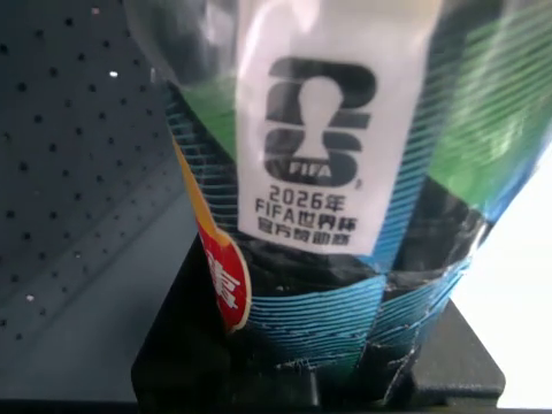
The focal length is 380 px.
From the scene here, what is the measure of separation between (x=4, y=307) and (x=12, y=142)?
12.5 centimetres

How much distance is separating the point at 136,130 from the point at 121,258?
12.7 cm

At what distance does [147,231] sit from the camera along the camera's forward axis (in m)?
0.400

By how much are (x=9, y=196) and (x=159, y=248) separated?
0.157 meters

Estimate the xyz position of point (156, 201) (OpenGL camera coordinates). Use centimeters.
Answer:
(-12.6, 0.6, -40.4)

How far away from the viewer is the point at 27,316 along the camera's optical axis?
294 millimetres

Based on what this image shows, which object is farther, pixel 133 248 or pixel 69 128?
pixel 133 248

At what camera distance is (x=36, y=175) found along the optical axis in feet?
0.867

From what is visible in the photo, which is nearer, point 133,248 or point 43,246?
point 43,246

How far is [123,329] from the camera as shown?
323 mm

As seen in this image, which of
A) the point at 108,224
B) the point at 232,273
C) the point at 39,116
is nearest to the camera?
the point at 232,273

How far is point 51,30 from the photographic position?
242 mm

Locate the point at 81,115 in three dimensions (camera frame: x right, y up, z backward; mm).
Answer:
(-147, 69, -283)

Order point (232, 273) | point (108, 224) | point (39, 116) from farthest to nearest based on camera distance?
point (108, 224)
point (39, 116)
point (232, 273)

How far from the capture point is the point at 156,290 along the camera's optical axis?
0.353m

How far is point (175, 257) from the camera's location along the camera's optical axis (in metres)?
0.382

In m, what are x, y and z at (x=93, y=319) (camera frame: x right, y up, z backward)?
(-0.159, -0.098, -0.327)

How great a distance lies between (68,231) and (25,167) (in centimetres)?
6.9

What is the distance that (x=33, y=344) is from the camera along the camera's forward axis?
1.003ft

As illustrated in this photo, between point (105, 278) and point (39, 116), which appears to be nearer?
point (39, 116)

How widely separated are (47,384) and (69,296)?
0.243 feet

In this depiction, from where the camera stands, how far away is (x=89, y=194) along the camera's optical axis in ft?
1.035

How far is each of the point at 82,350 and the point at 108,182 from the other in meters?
0.143
